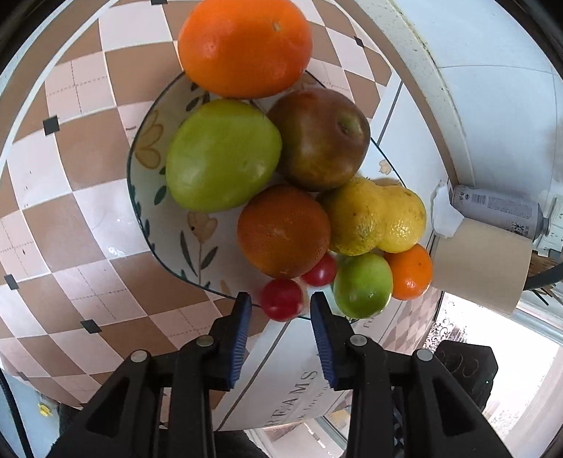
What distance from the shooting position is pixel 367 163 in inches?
7.32

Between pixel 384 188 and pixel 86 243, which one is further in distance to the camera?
pixel 384 188

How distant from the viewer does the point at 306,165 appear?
112 millimetres

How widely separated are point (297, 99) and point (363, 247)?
10.2 cm

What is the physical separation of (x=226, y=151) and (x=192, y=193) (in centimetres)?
2.4

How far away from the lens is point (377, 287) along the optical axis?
0.169 m

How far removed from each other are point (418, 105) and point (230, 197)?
31.9 centimetres

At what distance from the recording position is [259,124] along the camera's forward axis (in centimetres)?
8.9

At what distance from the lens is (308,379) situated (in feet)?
0.820

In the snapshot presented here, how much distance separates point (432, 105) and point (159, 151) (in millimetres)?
377

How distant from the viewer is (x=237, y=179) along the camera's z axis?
0.310ft

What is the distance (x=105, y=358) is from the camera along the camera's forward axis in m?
0.118

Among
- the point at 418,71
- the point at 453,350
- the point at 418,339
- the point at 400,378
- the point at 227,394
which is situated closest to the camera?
the point at 400,378

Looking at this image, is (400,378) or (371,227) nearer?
(400,378)

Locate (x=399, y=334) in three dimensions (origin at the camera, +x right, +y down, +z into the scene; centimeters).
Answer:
(23.9, 20.8, 37.1)

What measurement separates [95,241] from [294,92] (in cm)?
15.1

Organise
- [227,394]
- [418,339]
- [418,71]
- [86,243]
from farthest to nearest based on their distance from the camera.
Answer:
[418,339] > [418,71] > [227,394] > [86,243]

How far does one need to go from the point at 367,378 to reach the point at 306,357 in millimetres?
211

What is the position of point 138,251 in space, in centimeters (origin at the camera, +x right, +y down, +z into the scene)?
(-9.4, 1.4, 12.6)

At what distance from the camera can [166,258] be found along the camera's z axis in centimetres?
11.1

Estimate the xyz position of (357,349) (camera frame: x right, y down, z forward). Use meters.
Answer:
(0.027, 0.042, 0.068)

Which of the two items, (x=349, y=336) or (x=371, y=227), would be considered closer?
(x=349, y=336)

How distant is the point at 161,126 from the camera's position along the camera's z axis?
9.8 centimetres
